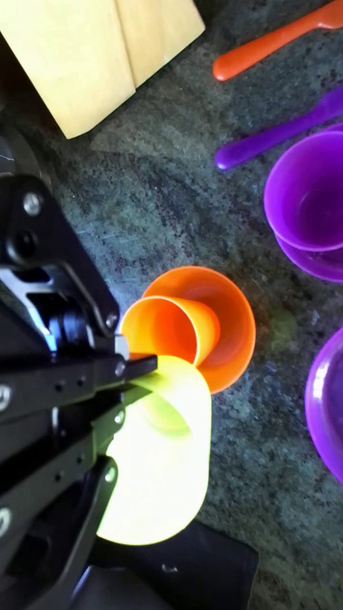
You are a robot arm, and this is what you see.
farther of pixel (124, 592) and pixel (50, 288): Pixel (124, 592).
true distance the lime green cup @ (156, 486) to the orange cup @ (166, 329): 0.195 m.
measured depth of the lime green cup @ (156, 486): 0.185 m.
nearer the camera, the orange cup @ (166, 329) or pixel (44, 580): Pixel (44, 580).
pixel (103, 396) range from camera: 0.132 m.
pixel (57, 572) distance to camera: 0.095 m.
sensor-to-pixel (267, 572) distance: 0.358 m.
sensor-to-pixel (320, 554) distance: 0.335 m.
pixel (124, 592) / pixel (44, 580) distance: 0.371 m.
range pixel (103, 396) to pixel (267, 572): 0.351 m.
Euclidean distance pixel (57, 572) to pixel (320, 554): 0.339 m.
